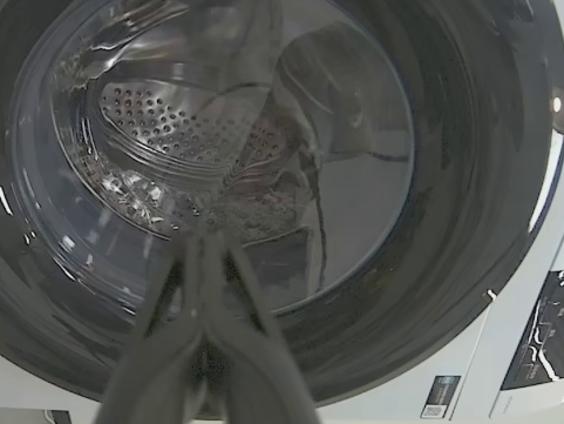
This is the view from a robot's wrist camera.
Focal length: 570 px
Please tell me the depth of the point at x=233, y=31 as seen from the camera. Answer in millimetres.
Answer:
444
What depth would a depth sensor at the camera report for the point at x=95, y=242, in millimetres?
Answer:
531
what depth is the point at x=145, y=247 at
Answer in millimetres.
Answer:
545
